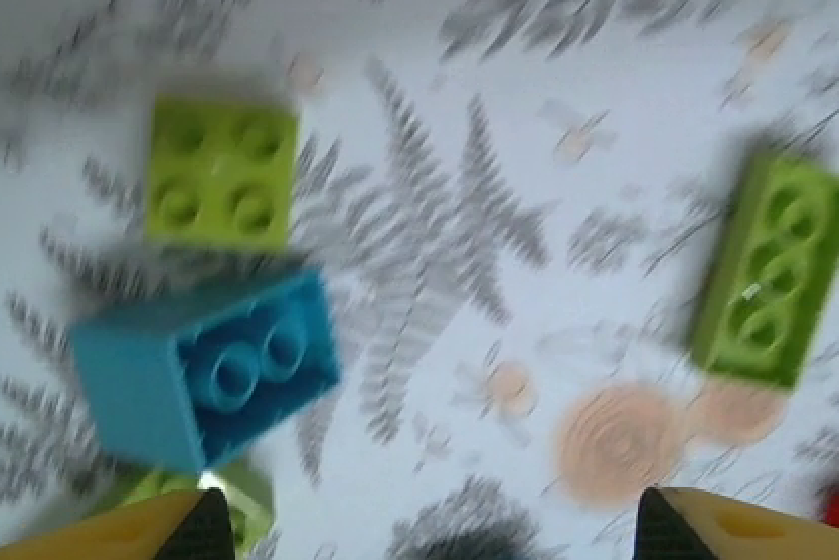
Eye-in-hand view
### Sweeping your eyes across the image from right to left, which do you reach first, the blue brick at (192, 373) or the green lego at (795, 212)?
The green lego.

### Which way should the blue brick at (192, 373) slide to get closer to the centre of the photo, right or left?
Right.

